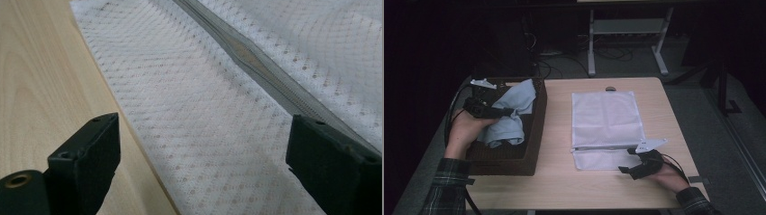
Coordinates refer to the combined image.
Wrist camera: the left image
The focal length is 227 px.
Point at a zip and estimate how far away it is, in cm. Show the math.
Location: (252, 62)
Opposite edges: (259, 84), (275, 64)
Span in the image = √((275 − 259)² + (84 − 64)²) = 26 px
True span ≈ 1.5 cm
Distance from the camera = focal length × true span / span in the image = 227 × 1.5 / 26 = 13.1 cm
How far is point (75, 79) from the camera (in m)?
0.155
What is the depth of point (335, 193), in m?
0.067
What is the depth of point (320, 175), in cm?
7.3
